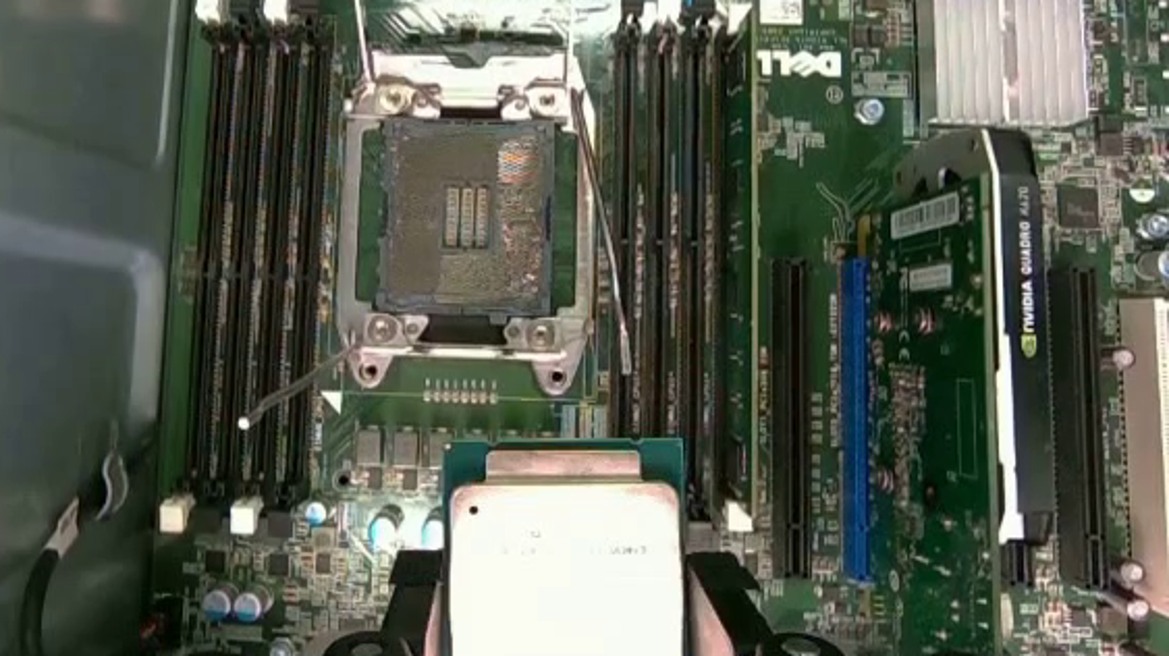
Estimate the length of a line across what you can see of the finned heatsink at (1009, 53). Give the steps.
Real span ≈ 4.8 cm
Endpoints: (921, 56), (1087, 52)
Apparent span = √((1087 - 921)² + (56 - 52)²) = 166 px
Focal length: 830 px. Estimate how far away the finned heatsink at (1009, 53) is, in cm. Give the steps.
Depth = focal length · real span / apparent span = 830 · 4.8 / 166 = 24.0 cm
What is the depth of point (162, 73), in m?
0.249
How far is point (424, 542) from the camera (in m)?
0.233
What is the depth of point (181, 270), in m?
0.249
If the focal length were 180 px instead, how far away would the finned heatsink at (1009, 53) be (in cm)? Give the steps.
Depth = focal length · real span / apparent span = 180 · 4.8 / 166 = 5.2 cm
